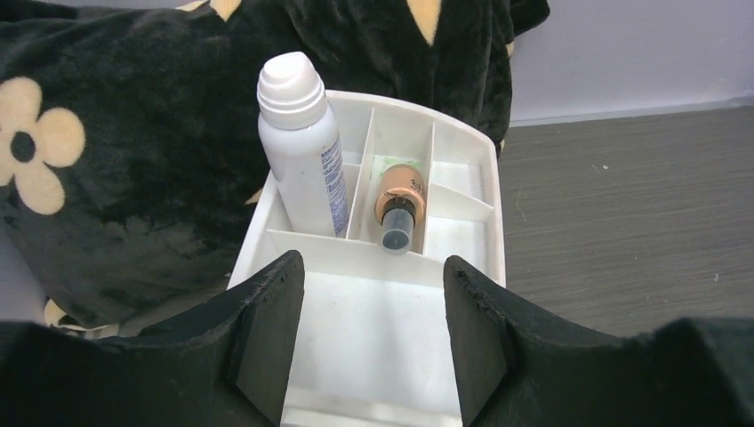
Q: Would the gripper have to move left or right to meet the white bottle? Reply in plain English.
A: To reach the white bottle, the hand has to go left.
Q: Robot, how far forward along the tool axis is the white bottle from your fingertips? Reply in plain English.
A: Along the tool axis, the white bottle sits beyond the tool tip by 7.5cm.
